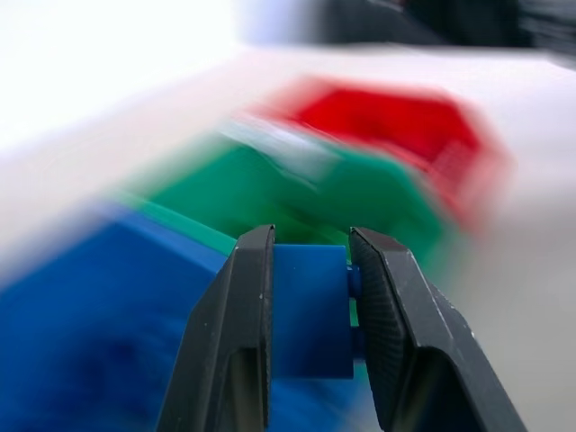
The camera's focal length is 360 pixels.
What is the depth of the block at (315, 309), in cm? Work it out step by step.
Physical size ≈ 3.1 cm
Edges: (314, 377), (316, 245)
Apparent size = √((316 − 314)² + (377 − 245)²) = 132 px
Depth = focal length × physical size / apparent size = 360 × 3.1 / 132 = 8.5 cm
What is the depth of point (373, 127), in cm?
32.9
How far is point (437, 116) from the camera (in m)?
0.300
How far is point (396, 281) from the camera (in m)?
0.067
